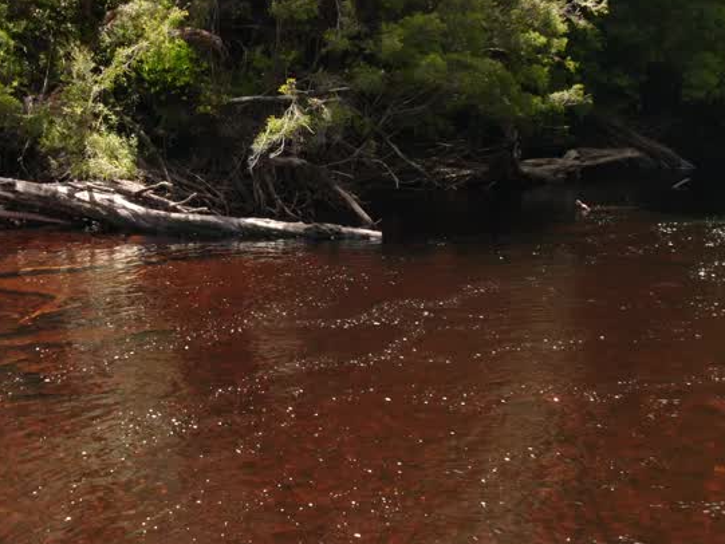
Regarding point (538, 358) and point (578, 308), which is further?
point (578, 308)

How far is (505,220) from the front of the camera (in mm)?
17628

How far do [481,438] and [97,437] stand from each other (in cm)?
281

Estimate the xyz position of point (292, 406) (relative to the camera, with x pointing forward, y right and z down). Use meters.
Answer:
(7.37, -0.58, 1.08)

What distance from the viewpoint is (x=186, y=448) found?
648 centimetres

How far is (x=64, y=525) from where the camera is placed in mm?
5298

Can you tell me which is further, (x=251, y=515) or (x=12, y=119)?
(x=12, y=119)

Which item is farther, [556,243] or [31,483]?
[556,243]

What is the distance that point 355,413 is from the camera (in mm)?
7247

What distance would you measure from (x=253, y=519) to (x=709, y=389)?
4396 millimetres

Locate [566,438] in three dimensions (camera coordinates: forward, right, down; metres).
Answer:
(7.01, 1.40, 1.17)

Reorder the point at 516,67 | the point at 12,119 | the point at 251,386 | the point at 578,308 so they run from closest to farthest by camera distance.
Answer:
the point at 251,386
the point at 578,308
the point at 12,119
the point at 516,67

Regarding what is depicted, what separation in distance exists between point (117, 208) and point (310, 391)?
830 cm

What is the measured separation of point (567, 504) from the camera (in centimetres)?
603

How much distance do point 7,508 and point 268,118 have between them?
11.7 metres

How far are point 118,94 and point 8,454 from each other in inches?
444

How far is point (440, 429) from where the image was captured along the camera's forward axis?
7.04 meters

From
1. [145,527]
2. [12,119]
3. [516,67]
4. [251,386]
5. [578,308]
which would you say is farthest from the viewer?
[516,67]

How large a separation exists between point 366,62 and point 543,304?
8079 mm

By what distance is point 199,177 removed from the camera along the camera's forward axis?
16.8 meters

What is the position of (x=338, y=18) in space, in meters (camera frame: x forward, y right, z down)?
(16.94, -0.46, -4.84)

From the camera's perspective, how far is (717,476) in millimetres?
6533

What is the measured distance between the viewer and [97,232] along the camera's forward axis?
14.9 m
